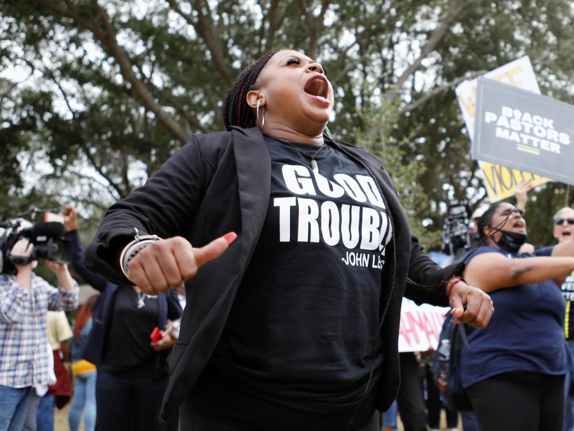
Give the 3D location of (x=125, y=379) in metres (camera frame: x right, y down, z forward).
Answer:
(-1.27, 1.29, 5.44)

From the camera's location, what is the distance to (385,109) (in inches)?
387

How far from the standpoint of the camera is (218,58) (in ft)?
41.2

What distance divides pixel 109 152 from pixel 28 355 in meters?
12.6

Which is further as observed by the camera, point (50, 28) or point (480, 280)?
point (50, 28)

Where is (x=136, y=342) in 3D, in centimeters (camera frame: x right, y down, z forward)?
(-121, 102, 553)

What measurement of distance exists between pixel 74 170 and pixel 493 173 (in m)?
13.7

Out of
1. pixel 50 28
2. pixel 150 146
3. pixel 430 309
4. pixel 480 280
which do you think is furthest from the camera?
pixel 150 146

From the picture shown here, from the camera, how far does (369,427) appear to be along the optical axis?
7.52 feet

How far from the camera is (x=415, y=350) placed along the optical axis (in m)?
6.29

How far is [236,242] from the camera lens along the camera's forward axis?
2007 mm

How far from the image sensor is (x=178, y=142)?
15339mm

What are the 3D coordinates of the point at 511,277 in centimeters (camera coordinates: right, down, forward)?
(127, 35, 394)

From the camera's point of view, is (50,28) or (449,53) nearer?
(50,28)

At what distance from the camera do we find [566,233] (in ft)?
21.9

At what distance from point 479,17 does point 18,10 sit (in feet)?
32.5

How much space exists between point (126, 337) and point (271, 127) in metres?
3.54

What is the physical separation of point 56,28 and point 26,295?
10.1 m

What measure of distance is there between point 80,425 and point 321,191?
29.5 feet

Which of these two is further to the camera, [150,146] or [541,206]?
[541,206]

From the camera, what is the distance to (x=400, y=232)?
2.39 metres

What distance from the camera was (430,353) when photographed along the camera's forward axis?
759cm

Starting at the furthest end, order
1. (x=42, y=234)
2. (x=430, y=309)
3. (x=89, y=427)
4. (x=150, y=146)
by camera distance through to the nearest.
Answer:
1. (x=150, y=146)
2. (x=89, y=427)
3. (x=430, y=309)
4. (x=42, y=234)
